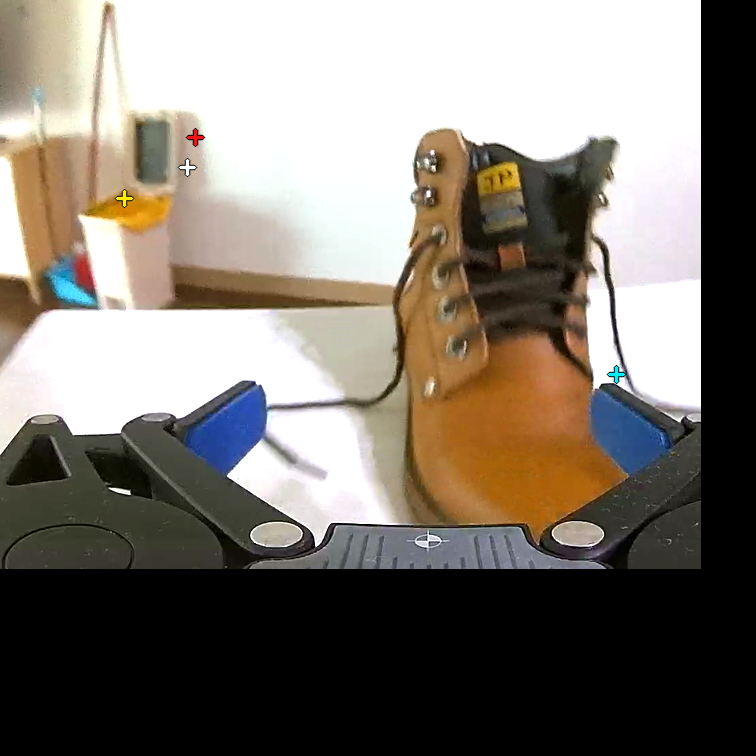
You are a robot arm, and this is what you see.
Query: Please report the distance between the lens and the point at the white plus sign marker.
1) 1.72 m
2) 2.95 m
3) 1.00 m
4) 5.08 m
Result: 1)
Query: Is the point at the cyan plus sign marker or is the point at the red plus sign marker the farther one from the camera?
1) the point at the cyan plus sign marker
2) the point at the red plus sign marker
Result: 2)
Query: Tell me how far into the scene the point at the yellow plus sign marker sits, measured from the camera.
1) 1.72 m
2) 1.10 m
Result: 1)
